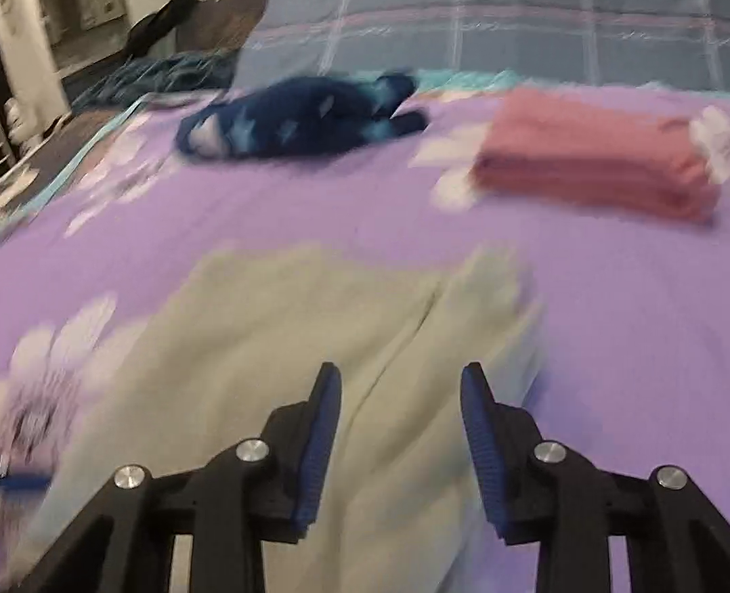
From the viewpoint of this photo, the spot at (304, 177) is 396 mm away.
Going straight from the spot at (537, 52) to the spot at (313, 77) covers 633 mm.
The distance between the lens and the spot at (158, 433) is 194 mm.
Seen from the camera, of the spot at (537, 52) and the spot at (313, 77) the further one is the spot at (537, 52).
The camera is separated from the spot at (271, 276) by 277 mm.
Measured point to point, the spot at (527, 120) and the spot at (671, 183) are 144 mm apart.
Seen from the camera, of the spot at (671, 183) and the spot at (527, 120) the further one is the spot at (527, 120).
